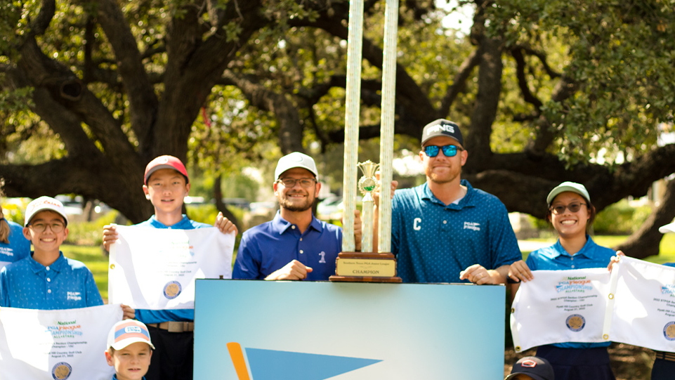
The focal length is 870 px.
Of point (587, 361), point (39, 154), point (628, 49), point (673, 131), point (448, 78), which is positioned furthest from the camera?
point (39, 154)

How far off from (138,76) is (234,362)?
7775mm

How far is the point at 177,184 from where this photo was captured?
516 centimetres

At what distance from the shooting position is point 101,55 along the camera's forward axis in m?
13.8

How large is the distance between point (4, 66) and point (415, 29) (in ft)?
24.5

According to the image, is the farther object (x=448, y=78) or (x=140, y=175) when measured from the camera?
(x=448, y=78)

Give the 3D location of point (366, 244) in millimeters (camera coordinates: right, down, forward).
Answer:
(142, 264, 4222)

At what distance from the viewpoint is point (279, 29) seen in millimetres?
9483

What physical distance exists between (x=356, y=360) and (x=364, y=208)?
0.77 metres

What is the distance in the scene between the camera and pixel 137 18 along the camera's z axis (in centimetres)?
1301

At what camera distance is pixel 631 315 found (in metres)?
4.79

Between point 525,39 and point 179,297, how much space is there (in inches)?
354

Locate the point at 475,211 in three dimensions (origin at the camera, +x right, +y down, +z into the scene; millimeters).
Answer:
(784, 120, 4906)

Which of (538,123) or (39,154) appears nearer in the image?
(538,123)

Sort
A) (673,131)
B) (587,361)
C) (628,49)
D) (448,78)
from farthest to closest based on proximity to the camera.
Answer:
(448,78), (673,131), (628,49), (587,361)

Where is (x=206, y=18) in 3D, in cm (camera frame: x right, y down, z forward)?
(-160, -209, 1071)

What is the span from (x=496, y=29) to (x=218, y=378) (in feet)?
18.6

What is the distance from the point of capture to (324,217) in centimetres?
3054

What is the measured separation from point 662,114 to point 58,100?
7175 mm

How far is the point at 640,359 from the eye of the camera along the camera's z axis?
35.6 ft

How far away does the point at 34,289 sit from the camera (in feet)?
15.9

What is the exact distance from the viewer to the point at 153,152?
1123 centimetres
